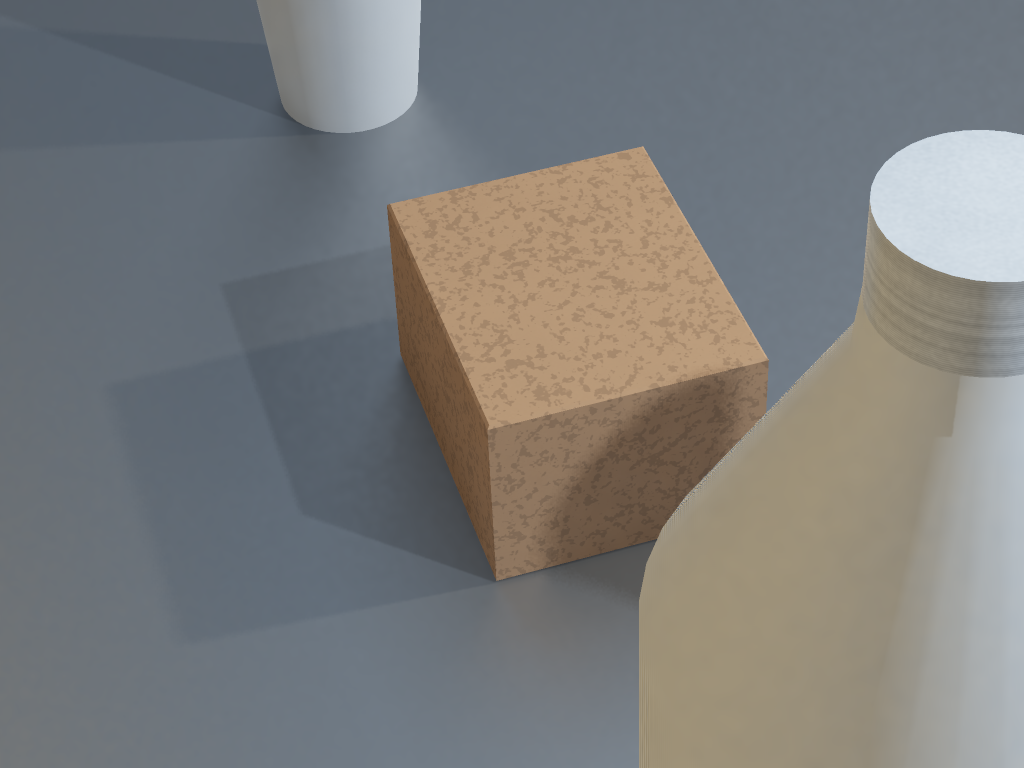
Question: The box at x=570, y=354 nearer to the lens than the point at x=311, y=193?
Answer: Yes.

Question: In this photo, does the point at x=952, y=39 lie less than 100 centimeters from the point the shot was taken from?
Answer: Yes.

Question: In this picture, how far from the camera is the point at x=803, y=743? In centimeters, please. Leave out the unit.
Answer: 32.9

Question: Let me check the distance from the point at x=563, y=346 to the point at x=667, y=431. In centimeters, please. Leave out the unit.
Answer: 3.6

Question: What's the distance from my viewpoint to the point at x=563, y=346? In centimeters, please. Leave out the unit.
Answer: 65.6

Question: Do you think the point at x=603, y=93 or the point at x=594, y=498 is closer to the camera?
Answer: point at x=594, y=498

